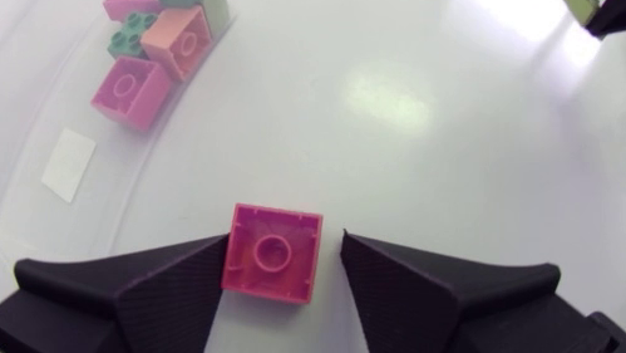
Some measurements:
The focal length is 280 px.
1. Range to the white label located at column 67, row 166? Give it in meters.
It's roughly 0.126 meters from the lens.
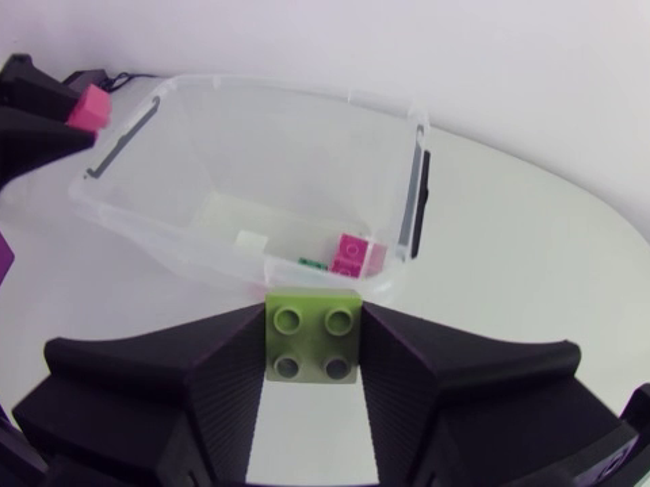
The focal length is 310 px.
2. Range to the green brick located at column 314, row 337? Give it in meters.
It's roughly 0.101 meters from the lens.
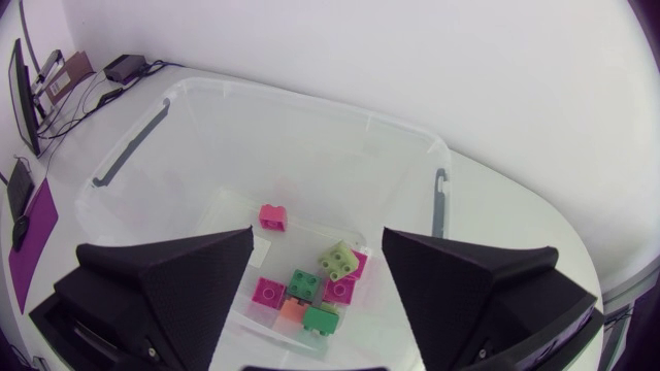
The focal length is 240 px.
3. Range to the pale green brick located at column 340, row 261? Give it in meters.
It's roughly 0.252 meters from the lens.
